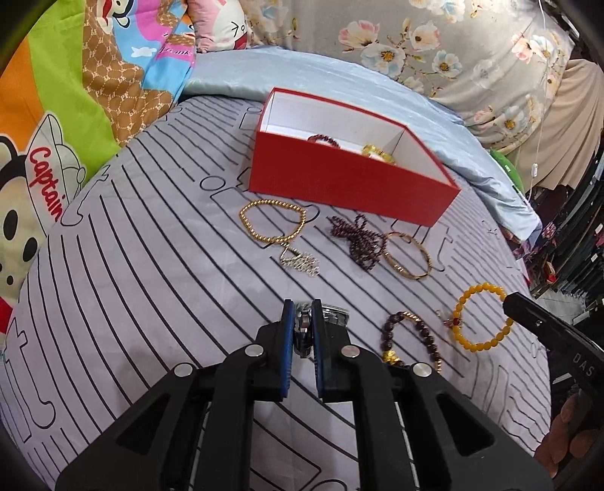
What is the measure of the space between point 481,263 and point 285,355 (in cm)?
30.9

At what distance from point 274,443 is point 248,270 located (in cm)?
12.1

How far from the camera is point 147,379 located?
100 mm

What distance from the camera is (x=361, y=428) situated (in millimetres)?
44

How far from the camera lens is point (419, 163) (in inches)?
11.53

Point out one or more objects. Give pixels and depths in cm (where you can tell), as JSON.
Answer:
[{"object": "silver chain", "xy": [300, 263]}, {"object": "gold bangle", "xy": [408, 257]}, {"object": "red box", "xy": [340, 181], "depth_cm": 20.9}, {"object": "gold bead chain", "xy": [272, 223]}, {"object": "brown bead bracelet", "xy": [412, 336]}, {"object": "yellow bead bracelet", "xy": [483, 317]}]

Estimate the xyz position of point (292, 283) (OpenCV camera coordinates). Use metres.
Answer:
(-0.007, 0.028, 0.171)

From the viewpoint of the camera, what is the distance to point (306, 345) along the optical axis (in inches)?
4.33

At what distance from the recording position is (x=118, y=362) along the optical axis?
98 millimetres

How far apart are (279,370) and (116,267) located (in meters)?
0.15

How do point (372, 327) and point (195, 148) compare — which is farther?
point (195, 148)

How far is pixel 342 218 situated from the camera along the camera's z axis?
0.747 ft

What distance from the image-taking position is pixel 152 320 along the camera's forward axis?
12.3 centimetres

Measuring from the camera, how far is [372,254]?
7.79 inches

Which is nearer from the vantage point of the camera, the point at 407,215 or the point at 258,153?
the point at 258,153

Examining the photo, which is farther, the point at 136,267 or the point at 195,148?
the point at 195,148

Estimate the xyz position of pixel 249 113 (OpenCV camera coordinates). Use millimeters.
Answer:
(-90, -225, 343)

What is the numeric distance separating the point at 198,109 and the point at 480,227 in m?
0.53
